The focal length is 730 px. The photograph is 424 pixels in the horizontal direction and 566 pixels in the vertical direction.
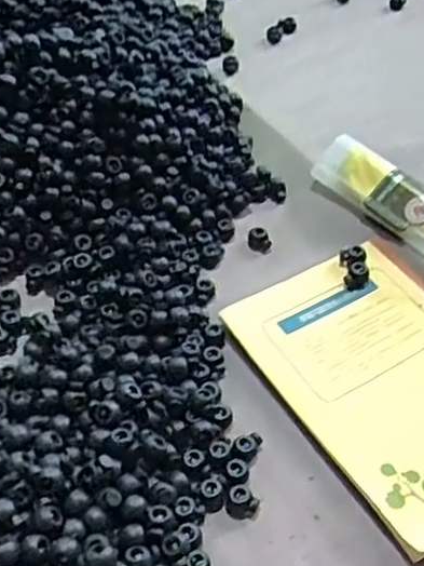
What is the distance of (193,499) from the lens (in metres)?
0.41

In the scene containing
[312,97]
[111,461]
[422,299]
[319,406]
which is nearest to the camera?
[111,461]

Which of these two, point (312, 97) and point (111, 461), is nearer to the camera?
point (111, 461)

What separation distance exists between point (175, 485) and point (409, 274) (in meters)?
0.23

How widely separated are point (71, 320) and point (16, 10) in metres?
0.35

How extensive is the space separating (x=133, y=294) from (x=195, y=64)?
0.27 metres

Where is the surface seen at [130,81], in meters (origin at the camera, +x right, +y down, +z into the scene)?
(-0.064, -0.158, 0.592)

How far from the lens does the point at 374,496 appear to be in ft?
1.33

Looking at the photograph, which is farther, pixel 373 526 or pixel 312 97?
pixel 312 97

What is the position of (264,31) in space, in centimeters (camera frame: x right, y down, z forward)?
(5.4, -25.3, 75.3)

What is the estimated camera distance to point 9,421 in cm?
42.9

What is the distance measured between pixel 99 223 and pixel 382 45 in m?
0.39

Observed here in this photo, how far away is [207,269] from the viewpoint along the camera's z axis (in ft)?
1.80

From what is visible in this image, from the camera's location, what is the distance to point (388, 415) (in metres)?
0.45

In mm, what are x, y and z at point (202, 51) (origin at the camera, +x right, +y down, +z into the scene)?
(-8, -217, 704)

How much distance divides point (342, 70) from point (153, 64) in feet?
0.68

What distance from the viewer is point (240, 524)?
407 millimetres

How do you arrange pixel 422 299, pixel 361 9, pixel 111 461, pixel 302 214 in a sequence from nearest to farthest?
pixel 111 461 < pixel 422 299 < pixel 302 214 < pixel 361 9

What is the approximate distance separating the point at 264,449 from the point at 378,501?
7.5cm

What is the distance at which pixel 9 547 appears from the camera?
14.24 inches

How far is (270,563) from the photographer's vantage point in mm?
392

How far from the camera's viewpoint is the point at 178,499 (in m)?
0.41

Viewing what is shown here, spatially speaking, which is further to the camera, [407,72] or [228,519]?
[407,72]
